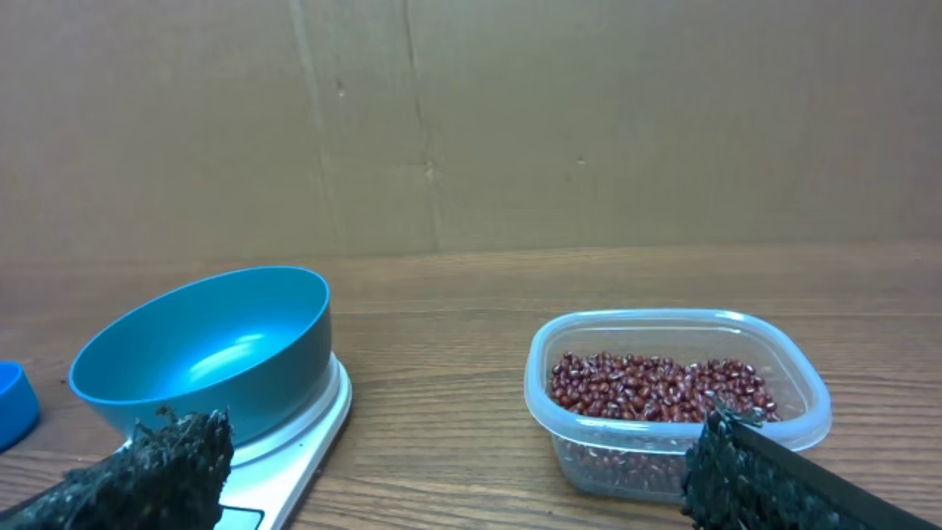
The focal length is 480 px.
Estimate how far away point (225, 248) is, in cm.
72.8
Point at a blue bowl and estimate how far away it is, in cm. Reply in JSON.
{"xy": [221, 346], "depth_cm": 40.2}
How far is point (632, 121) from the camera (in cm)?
54.8
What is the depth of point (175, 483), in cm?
7.6
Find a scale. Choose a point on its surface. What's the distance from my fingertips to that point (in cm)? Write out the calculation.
Where the fingertips would meet: pixel (466, 438), depth ≈ 9.5 cm
Scale: pixel (280, 458), depth ≈ 31.7 cm
Forward = object depth - fingertip depth = 31.7 - 9.5 = 22.2 cm
Right of the fingertips ≈ -12.5 cm
Down from the fingertips ≈ 9.6 cm
Total distance = √(forward² + right² + down²) = √(22.2² + (-12.5)² + 9.6²) = 27.2 cm
